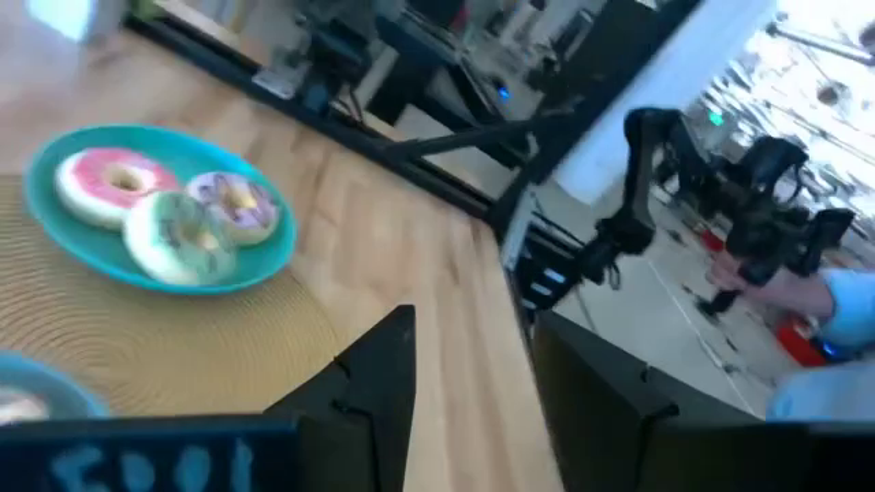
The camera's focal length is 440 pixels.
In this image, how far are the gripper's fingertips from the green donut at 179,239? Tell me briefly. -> Around 29.3cm, I'd say.
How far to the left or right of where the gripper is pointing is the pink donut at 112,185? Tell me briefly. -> About 26.5cm left.
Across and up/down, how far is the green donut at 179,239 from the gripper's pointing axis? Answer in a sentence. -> You'd move 20.2cm left and 4.7cm down.
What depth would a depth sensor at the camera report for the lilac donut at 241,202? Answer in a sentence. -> That's 40.5cm.
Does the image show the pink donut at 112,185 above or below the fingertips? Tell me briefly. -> In the image, the pink donut at 112,185 is above the fingertips.
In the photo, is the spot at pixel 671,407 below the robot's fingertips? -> Yep.
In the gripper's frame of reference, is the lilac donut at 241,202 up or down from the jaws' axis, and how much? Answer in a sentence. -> It's 4.2cm down.
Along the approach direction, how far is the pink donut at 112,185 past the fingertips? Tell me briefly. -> Close to 23.8cm.
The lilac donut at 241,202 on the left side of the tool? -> Yep.
